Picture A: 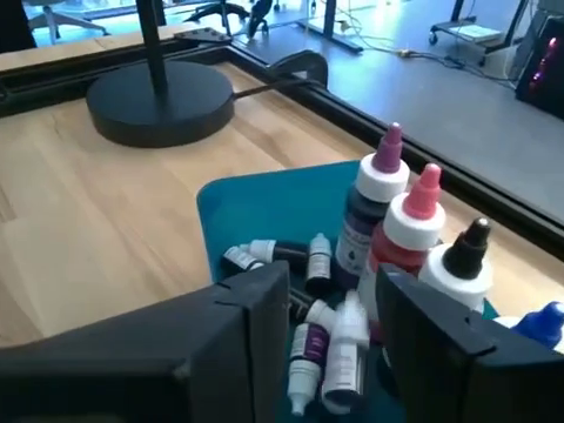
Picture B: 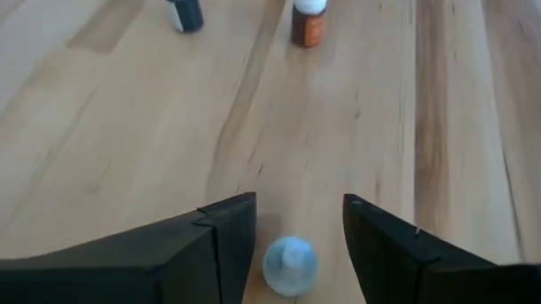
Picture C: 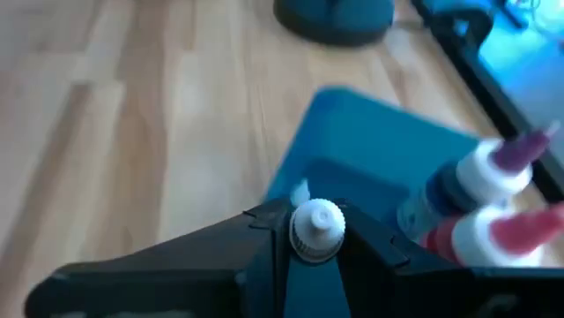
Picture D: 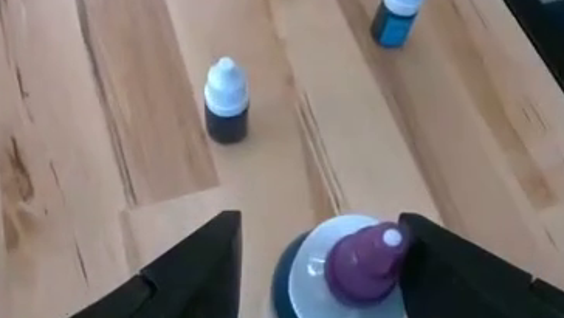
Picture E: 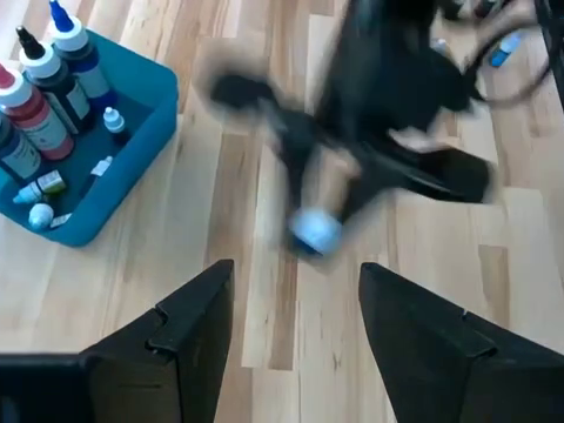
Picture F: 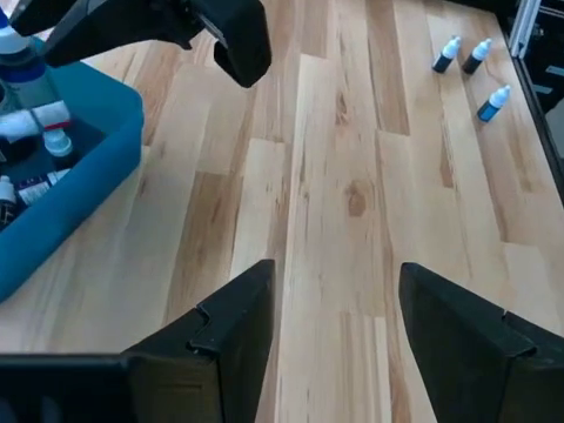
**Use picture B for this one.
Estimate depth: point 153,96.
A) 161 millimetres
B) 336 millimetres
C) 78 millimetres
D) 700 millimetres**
A) 161 millimetres

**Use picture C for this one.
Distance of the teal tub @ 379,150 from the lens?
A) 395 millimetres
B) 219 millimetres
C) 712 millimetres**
B) 219 millimetres

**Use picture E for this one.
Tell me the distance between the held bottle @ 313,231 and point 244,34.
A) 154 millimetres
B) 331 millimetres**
B) 331 millimetres

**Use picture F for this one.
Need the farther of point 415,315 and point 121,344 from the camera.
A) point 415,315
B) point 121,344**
B) point 121,344

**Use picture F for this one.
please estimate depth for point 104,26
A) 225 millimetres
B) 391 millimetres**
A) 225 millimetres

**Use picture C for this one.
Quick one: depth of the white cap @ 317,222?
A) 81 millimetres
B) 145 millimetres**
A) 81 millimetres

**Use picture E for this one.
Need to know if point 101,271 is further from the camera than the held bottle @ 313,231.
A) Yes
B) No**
A) Yes

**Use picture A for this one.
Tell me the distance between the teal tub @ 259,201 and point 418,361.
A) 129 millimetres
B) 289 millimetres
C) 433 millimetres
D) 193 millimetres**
D) 193 millimetres

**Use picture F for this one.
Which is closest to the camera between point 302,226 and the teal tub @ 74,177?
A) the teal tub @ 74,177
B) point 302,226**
A) the teal tub @ 74,177

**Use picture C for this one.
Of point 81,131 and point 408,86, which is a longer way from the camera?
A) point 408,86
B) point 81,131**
A) point 408,86

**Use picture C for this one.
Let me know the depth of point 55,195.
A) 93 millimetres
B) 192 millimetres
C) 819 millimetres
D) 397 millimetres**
B) 192 millimetres

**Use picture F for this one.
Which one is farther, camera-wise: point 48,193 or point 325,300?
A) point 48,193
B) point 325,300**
B) point 325,300

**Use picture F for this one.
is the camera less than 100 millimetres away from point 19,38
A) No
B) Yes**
A) No

